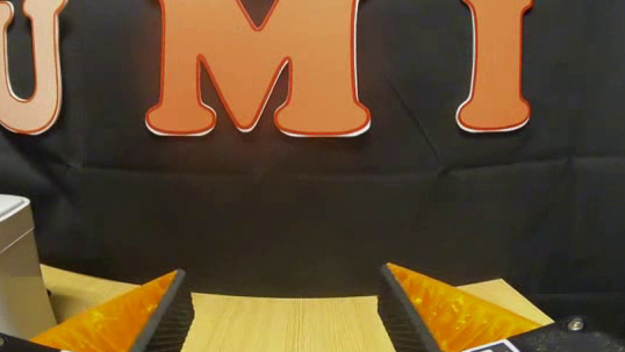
Prompt: Out of pixel 395,185 and pixel 22,304, which is closer in?
A) pixel 395,185
B) pixel 22,304
Response: B

Prompt: For pixel 83,2 and pixel 534,117, whose distance to the camera is larger?
A) pixel 534,117
B) pixel 83,2
Response: A

Prompt: How much distance lies between pixel 22,304 and pixel 534,117, point to point?
A) 52.0 cm
B) 97.0 cm
Response: B

Prompt: What's the camera depth reading for pixel 48,172?
A) 33.7 cm
B) 63.8 cm
Response: B

Prompt: In this picture, how far from the camera is pixel 364,119?
A) 201.8 cm
B) 91.8 cm
C) 136.1 cm
D) 61.9 cm
Response: D

Prompt: Can you tell how far pixel 577,11 is from the camera?
A) 14.4 cm
B) 28.3 cm
C) 55.6 cm
Response: C

